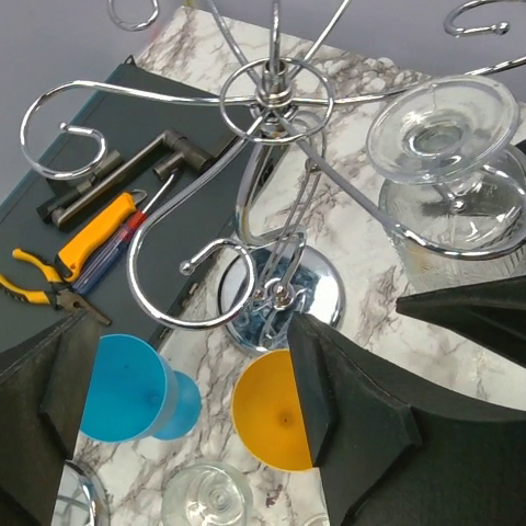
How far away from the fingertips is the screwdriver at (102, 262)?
about 14.6 inches
